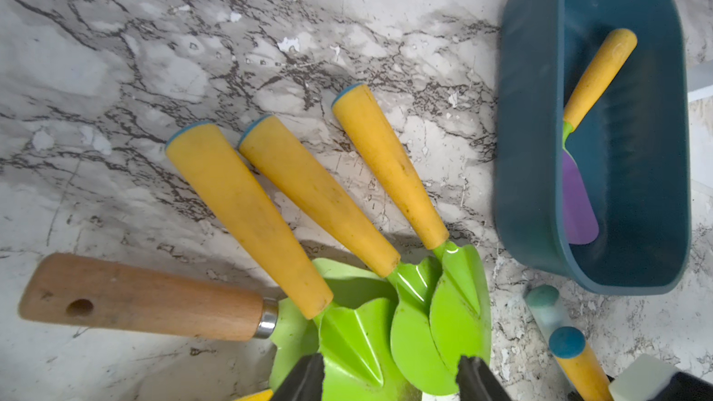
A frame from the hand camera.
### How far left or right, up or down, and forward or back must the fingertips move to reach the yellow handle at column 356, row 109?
1.8 centimeters to the left, 5.2 centimeters up and 11.2 centimeters forward, gripper frame.

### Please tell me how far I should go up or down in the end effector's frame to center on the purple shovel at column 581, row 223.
The up/down move of the end effector in its own frame that lines it up with the purple shovel at column 581, row 223 is 5.0 centimeters down.

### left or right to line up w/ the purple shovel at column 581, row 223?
Right, no doubt.

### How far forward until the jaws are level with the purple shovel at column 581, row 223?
Roughly 16.5 centimeters ahead of the tips.

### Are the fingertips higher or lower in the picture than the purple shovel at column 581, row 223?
In the picture, the fingertips appear lower than the purple shovel at column 581, row 223.

